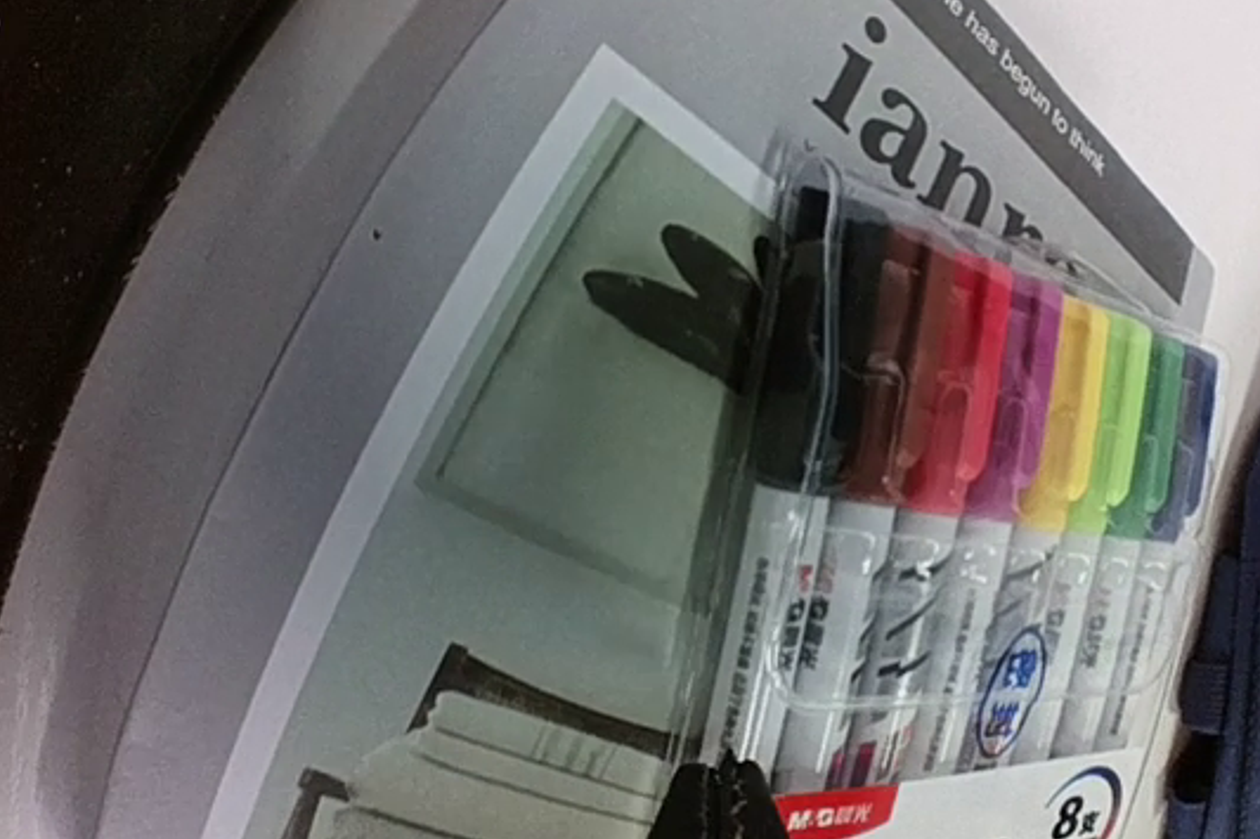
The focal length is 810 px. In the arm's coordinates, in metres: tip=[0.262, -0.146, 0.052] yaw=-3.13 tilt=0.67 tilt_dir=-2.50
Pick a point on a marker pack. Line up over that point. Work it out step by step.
Marker pack: pixel (944, 594)
Going straight down, the gripper lands at: (692, 756)
Error right in the image: about 0.035 m
Error up in the image: about 0.021 m
Image right, in the arm's axes = (cos(yaw), sin(yaw)) = (cos(-3.13), sin(-3.13)) = (-1.000, -0.012)
Image up, in the arm's axes = (-sin(yaw), cos(yaw)) = (0.012, -1.000)
Move = error right * image right + error up * image up = 0.035 * (-1.000, -0.012) + 0.021 * (0.012, -1.000) = (-0.035, -0.021) m
Goal = tip + move = (0.262, -0.146) + (-0.035, -0.021) = (0.227, -0.167) m
Distance to move = sqrt((-0.035)^2 + (-0.021)^2) = 0.041 m
Lined up before moving (within 0.02 m)? 0.041 >= 0.02, so no
